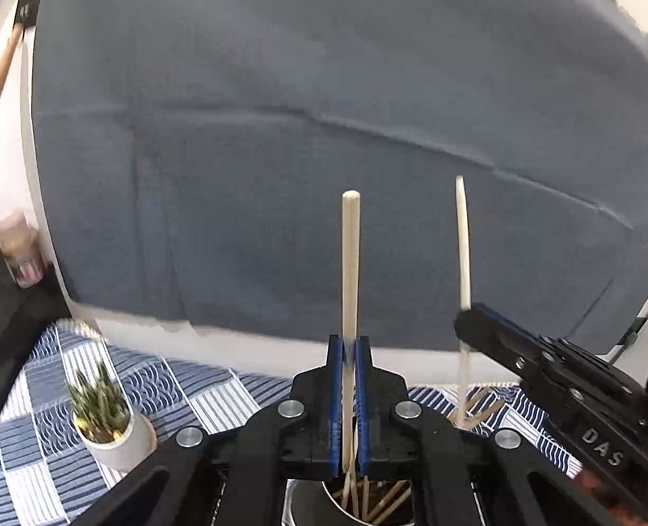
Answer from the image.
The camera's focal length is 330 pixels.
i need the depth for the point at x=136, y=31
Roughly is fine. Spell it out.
Nine inches.
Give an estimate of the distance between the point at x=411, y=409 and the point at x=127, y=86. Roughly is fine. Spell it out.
Fifteen inches.
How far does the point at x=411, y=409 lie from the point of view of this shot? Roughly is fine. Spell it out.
Three inches.
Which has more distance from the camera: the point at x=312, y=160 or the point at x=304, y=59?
The point at x=312, y=160.
